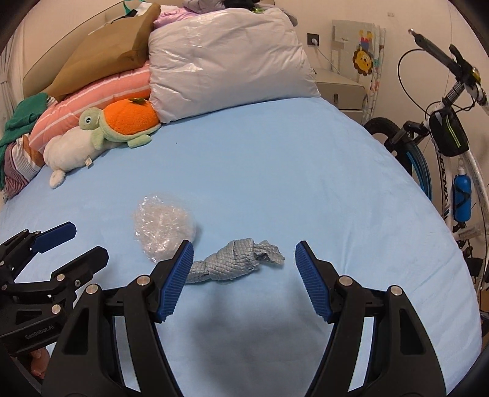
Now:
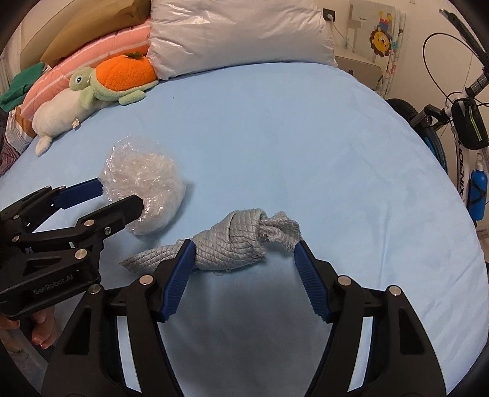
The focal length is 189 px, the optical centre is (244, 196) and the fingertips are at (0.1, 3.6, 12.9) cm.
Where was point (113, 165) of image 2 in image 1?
[144, 210]
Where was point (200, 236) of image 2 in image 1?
[212, 256]
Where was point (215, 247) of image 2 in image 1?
[224, 263]
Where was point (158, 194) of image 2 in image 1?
[174, 236]
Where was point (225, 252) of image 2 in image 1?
[231, 265]
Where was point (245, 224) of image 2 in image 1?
[245, 247]
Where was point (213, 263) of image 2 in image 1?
[223, 274]
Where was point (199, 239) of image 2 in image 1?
[211, 258]
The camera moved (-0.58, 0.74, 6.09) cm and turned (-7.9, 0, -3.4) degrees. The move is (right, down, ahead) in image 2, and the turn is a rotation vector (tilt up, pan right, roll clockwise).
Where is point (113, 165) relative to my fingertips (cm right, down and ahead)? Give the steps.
Same point in image 1: (144, 210)
Lens distortion: too large to triangulate
Estimated depth ≈ 11.2 cm
Right of the camera ≈ -9.5 cm
Down from the camera ≈ -2.3 cm
From the fingertips = (right, down, depth) - fingertips = (-9.5, -2.3, 11.2) - (0.1, 3.6, 12.9) = (-9.6, -5.9, -1.7) cm
Between the fingers? no
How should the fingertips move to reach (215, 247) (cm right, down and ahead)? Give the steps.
Same point in image 1: (224, 263)
Lens distortion: too large to triangulate
Estimated depth ≈ 11.2 cm
Right of the camera = (x - centre x) × depth / focal length = (215 - 244) × 11.2 / 189 = -1.7 cm
Down from the camera = (y - centre y) × depth / focal length = (247 - 196) × 11.2 / 189 = 3.0 cm
From the fingertips = (right, down, depth) - fingertips = (-1.7, 3.0, 11.2) - (0.1, 3.6, 12.9) = (-1.8, -0.6, -1.7) cm
Between the fingers? yes
